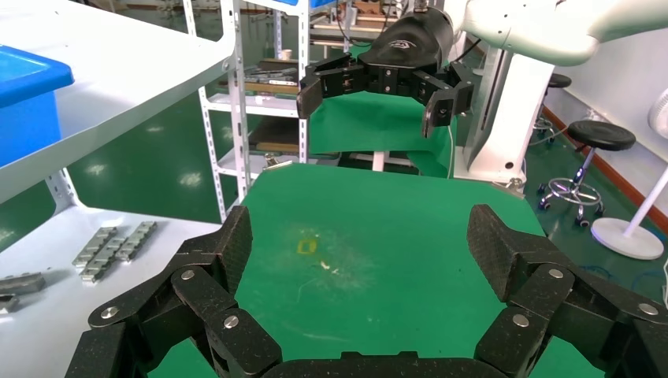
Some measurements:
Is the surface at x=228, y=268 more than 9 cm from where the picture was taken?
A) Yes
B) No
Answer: A
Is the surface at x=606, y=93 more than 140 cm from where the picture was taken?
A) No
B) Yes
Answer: B
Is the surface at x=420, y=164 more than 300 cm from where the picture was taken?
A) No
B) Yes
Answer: A
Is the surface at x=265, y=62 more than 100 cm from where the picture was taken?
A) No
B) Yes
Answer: B
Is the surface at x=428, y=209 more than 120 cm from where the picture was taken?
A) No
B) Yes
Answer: A
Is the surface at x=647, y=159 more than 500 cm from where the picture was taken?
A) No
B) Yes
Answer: A
